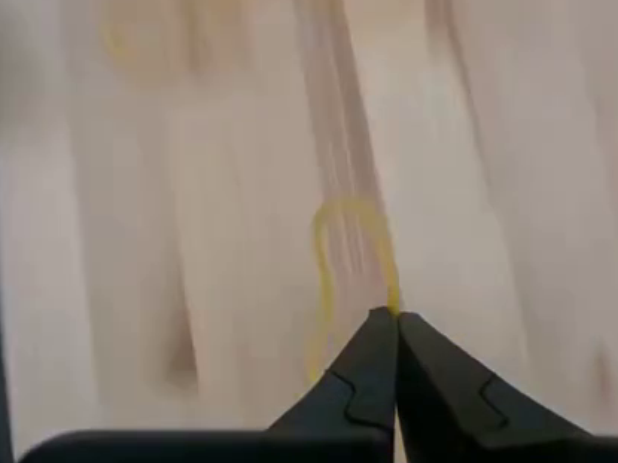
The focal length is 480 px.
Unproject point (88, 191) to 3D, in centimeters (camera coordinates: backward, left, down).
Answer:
(-22.9, 9.9, -1.8)

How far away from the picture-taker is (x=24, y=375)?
0.224m

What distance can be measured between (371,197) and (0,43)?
19.4cm

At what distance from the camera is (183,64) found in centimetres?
22.7

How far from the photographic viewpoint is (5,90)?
244 mm

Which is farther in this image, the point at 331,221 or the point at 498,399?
the point at 331,221

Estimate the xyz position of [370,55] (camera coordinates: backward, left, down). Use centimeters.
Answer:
(-21.0, -2.7, -7.6)

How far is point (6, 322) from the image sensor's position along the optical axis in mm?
229

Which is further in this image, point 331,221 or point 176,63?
point 176,63

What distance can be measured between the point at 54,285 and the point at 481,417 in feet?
0.707

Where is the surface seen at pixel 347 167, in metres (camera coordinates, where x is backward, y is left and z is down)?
(-0.207, -0.017, -0.027)

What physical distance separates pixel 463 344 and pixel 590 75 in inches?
4.85

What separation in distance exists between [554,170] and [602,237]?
1.30 inches

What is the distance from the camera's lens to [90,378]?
218 mm

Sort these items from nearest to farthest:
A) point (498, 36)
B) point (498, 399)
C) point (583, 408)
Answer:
point (498, 399) < point (583, 408) < point (498, 36)

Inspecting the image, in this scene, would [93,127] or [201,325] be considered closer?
[201,325]

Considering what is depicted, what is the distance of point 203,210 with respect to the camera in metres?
0.217

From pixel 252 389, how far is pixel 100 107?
0.145 meters

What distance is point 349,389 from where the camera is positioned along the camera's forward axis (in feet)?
0.223

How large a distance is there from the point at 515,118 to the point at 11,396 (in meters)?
0.252

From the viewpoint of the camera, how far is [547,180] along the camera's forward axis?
0.190m

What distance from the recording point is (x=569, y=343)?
18.1cm

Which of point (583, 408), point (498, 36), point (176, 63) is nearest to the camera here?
point (583, 408)
